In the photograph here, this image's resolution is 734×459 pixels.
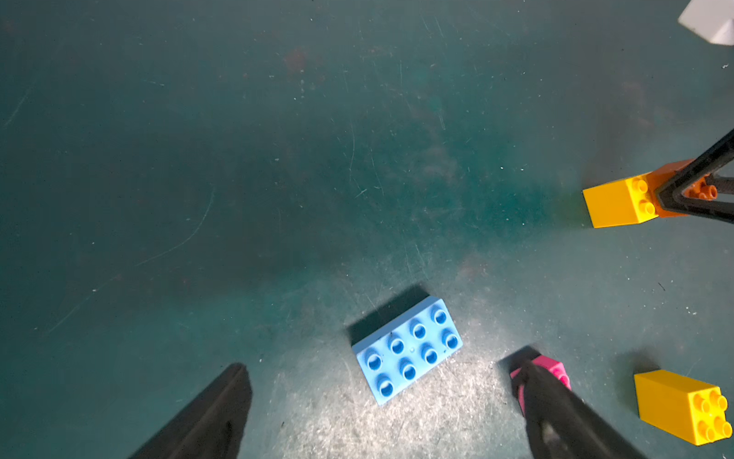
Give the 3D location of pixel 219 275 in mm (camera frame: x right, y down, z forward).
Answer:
(-86, 25, 191)

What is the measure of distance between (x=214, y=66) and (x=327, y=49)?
0.076 meters

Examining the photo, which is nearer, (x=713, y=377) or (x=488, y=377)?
(x=488, y=377)

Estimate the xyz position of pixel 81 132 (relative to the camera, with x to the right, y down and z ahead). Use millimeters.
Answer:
(-163, -53, 185)

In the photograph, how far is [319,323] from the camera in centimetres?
19.9

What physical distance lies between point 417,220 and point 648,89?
0.887 ft

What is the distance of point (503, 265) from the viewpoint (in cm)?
22.7

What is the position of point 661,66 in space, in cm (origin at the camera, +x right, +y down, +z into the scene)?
(29.4, -15.1, 28.0)

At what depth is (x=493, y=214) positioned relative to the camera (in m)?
0.229

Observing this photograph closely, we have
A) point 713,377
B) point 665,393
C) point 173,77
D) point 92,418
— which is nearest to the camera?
point 92,418

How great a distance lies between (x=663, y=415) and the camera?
22.2 centimetres

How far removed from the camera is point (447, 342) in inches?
7.46

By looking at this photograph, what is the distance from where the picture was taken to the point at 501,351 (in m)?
0.220

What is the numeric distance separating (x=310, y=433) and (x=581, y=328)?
20.9 centimetres

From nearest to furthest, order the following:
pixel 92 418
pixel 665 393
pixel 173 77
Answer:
pixel 92 418 < pixel 173 77 < pixel 665 393

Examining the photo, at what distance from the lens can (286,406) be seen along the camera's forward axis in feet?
0.628

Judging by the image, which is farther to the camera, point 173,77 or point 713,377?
point 713,377

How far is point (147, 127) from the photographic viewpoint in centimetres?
19.1

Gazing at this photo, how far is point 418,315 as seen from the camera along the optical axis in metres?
0.191

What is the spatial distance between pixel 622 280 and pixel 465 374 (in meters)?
0.159

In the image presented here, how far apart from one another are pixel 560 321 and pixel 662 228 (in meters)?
0.138

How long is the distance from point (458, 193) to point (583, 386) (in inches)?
6.56
